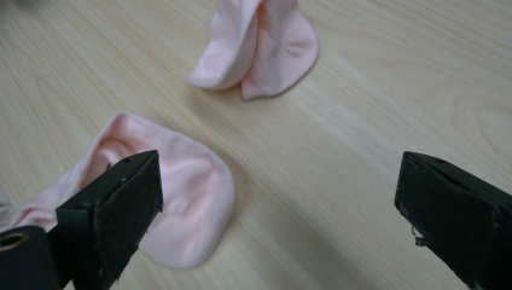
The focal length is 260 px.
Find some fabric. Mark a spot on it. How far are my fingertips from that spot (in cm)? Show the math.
Where the fingertips would meet: pixel (276, 160), depth ≈ 11.2 cm
Fabric: pixel (260, 53), depth ≈ 18.9 cm
Forward = object depth − fingertip depth = 18.9 − 11.2 = 7.7 cm
Right of the fingertips ≈ -0.5 cm
Down from the fingertips ≈ -7.2 cm
Distance = √(forward² + right² + down²) = √(7.7² + (-0.5)² + (-7.2)²) = 10.6 cm
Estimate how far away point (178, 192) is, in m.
0.165
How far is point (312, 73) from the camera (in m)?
0.186
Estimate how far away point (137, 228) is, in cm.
7.4
